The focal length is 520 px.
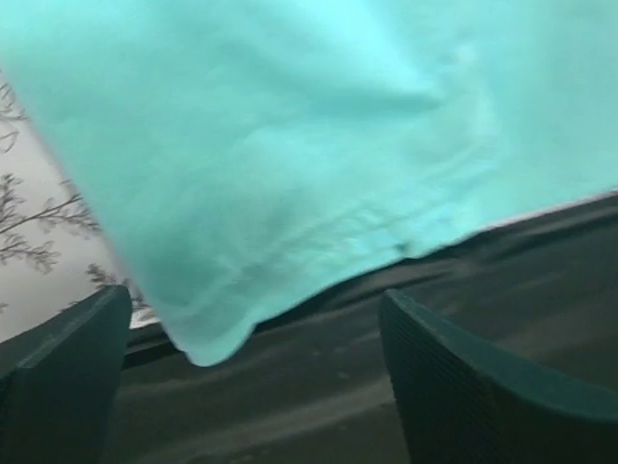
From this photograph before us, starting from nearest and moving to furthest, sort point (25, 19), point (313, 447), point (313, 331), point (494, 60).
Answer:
point (25, 19) → point (494, 60) → point (313, 331) → point (313, 447)

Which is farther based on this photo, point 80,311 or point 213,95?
point 213,95

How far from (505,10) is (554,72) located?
0.109 ft

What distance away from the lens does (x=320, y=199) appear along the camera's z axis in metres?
0.190

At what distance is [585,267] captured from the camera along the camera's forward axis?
0.825 ft

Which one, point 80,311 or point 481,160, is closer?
point 80,311

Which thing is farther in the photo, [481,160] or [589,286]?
[589,286]

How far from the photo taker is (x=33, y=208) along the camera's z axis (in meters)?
0.159

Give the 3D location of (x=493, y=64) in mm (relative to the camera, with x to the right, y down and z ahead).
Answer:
(65, -59, 192)

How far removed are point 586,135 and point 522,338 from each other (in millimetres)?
96

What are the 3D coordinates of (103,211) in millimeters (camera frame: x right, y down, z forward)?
(-68, -7, 167)

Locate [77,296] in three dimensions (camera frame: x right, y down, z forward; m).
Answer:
(-0.081, 0.023, 0.175)

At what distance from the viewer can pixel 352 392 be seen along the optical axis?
0.235 m

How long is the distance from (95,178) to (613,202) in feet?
0.706

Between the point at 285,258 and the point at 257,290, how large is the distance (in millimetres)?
16

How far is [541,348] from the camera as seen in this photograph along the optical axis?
10.33 inches

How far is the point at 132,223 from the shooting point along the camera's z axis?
0.560 feet

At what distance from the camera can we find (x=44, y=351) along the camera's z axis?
9.0 cm

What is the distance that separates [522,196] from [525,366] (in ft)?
0.459

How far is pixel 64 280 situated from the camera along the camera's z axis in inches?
6.73

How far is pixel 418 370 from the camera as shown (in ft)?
0.371

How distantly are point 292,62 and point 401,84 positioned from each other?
0.122 feet

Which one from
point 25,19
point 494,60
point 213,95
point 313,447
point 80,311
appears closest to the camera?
point 80,311
